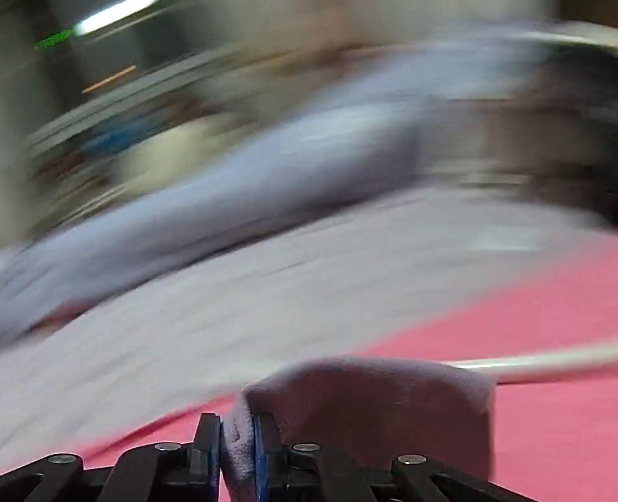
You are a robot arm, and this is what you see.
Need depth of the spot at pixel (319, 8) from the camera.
202.5 centimetres

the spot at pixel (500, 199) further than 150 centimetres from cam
Nope

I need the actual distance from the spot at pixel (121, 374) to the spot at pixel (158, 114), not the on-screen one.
258.6 centimetres

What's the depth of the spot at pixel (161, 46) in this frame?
286.5 centimetres

